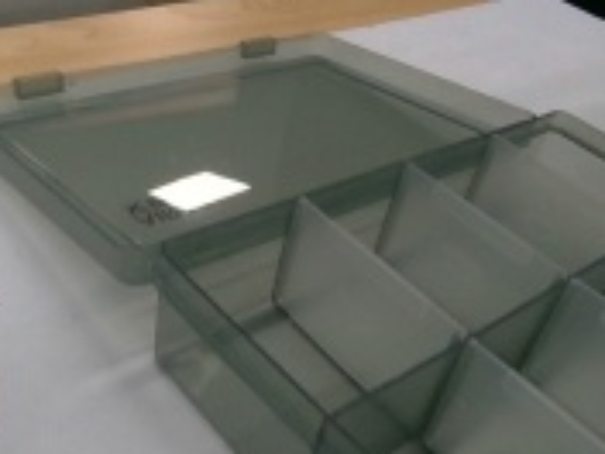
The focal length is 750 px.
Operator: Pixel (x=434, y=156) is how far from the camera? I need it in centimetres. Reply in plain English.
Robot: The camera is 25.7cm from pixel (x=434, y=156).
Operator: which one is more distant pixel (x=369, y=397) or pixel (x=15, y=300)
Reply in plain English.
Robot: Pixel (x=15, y=300), by depth.
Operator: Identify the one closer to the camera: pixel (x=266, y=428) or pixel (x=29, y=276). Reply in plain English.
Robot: Pixel (x=266, y=428) is closest.
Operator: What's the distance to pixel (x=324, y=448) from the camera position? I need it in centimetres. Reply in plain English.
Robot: About 15.6cm.
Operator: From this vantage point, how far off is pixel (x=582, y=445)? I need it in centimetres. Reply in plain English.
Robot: Approximately 16.8cm.
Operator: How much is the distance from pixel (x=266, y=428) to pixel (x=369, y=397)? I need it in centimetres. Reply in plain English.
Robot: 2.8cm or so.
